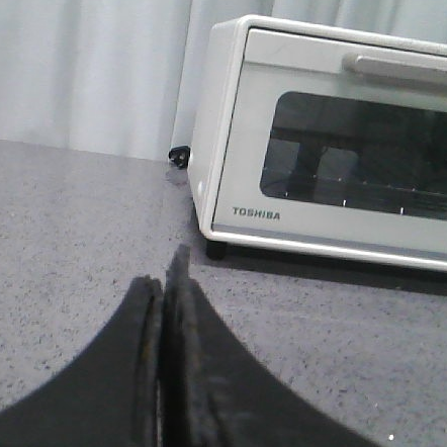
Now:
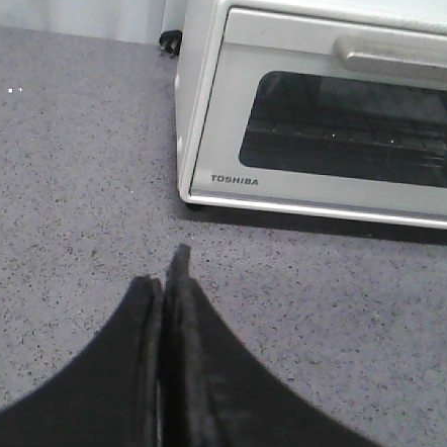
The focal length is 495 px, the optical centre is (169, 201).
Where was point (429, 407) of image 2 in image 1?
out of view
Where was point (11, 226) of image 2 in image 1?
[30, 257]
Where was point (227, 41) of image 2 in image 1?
[247, 60]
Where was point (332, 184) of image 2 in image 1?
[355, 216]
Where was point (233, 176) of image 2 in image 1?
[255, 208]
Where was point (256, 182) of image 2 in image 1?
[278, 216]
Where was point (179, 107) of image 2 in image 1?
[195, 171]
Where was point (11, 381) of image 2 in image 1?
[28, 370]
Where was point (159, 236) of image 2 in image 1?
hidden
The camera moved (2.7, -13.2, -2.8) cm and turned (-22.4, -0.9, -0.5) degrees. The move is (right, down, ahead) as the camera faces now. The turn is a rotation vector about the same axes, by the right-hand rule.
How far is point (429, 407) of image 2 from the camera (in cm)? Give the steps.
In image 1: out of view, so can't triangulate
Depth ≈ 33.6 cm
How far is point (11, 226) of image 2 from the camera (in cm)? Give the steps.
In image 1: (30, 257)
Lens distortion: small
With the camera's turn undone = (30, 257) rotated by (22.4, 0.9, 0.5) degrees = (34, 59)
Parallax in y = 59 - 226 = -167 px
Pixels from centre = 59 - 201 = -142 px
Depth = (focal length * move down - pixels from centre * move ahead) / parallax = (495 * (-13.2) - (-142) * (-2.8)) / (-167) = (-6534 - 397.6) / (-167) = -6931.6 / (-167) = 41.5 cm
